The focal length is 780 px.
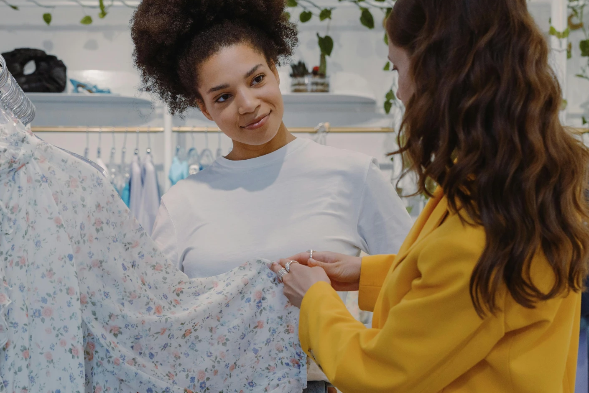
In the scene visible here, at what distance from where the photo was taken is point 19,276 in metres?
1.42

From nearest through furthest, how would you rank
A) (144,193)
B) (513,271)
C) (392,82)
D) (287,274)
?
(513,271) → (287,274) → (144,193) → (392,82)

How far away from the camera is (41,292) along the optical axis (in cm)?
143

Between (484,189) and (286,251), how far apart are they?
2.11ft

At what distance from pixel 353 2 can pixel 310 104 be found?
66 centimetres

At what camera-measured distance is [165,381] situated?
1.55 meters

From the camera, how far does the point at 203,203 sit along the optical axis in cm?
173

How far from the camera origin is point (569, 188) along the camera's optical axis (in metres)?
1.10

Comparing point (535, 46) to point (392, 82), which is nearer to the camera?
point (535, 46)

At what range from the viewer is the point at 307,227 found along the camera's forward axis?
1.65 meters

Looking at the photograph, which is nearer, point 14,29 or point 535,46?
point 535,46

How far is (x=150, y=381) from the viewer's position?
1.53 meters

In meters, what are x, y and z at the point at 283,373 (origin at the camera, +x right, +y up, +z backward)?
(-0.02, -0.36, -1.60)

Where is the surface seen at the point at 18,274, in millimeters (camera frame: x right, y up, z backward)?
(-515, -146, -1419)

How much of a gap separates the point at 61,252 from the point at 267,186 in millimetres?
482

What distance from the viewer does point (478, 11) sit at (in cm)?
111

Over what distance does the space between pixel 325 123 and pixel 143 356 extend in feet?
9.70

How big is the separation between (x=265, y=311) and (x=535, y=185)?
28.4 inches

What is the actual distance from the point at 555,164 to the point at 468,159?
12 centimetres

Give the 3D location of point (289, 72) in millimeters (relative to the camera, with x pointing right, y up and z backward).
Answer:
(-28, 728, -4551)

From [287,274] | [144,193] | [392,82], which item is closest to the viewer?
[287,274]

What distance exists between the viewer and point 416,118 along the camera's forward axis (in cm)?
114

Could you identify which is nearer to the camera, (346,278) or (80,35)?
(346,278)
